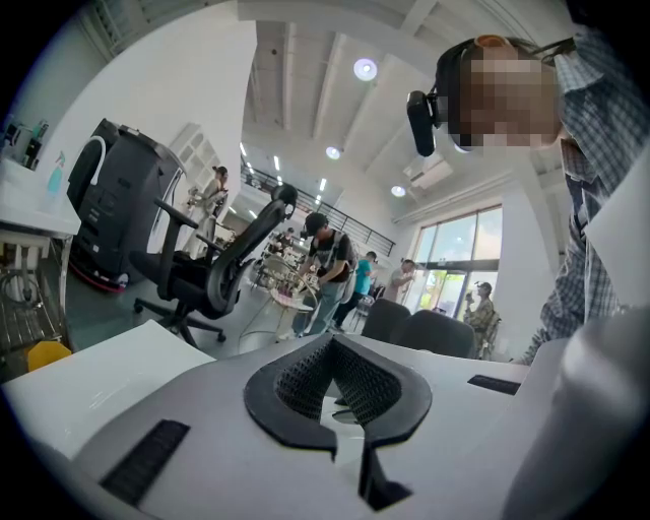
(1) what depth is the spot at pixel (249, 167) at
Solution: about 5.66 m
(2) Could you work out the distance between the spot at pixel (360, 189) and the spot at pixel (383, 197)?
Solution: about 1.08 m
(3) is the spot at pixel (383, 197) behind the spot at pixel (350, 324) depth-wise
Write 1 for yes and 0 for no.
Solution: 1
(4) From where this photo was taken, how far away is the spot at pixel (360, 189)?
Solution: about 6.15 m
(5) Please report the distance between the lens and the spot at pixel (390, 337).
Solution: about 0.76 m
(6) how far the spot at pixel (390, 337) from the spot at pixel (340, 191)
Solution: about 6.35 m
